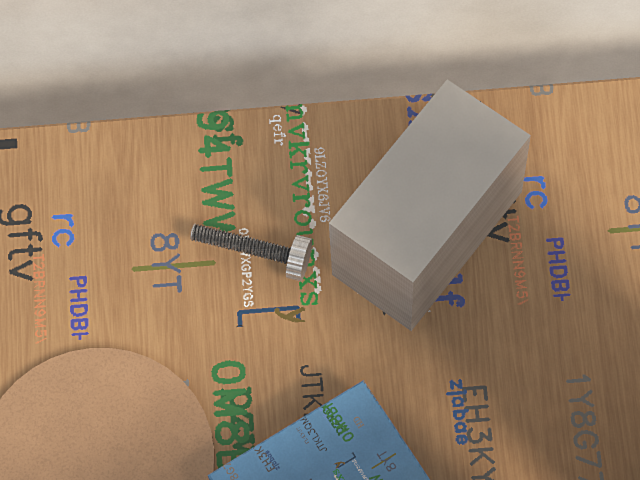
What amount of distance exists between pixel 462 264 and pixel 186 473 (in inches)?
5.92

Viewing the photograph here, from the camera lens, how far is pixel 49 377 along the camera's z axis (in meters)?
0.90

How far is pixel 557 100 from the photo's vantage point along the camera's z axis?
0.95 meters

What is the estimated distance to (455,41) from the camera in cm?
101.9

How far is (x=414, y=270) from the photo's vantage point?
856 millimetres

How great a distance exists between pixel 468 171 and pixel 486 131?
2.0 centimetres

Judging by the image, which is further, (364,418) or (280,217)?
(280,217)

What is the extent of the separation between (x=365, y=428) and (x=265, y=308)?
0.08 metres

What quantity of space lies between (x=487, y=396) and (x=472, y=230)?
0.234 ft

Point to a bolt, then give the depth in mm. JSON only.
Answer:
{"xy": [260, 248], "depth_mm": 913}

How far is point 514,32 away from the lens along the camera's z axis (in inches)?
39.96

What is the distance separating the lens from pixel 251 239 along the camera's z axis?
915 mm

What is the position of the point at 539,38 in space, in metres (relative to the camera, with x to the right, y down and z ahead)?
(0.107, -0.098, 1.023)

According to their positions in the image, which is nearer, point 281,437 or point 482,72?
point 281,437

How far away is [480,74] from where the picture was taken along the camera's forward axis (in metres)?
1.05

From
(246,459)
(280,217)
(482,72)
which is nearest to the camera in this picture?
(246,459)

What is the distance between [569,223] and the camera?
0.93m

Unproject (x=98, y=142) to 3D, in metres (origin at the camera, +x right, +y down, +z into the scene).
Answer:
(-0.100, -0.044, 0.947)
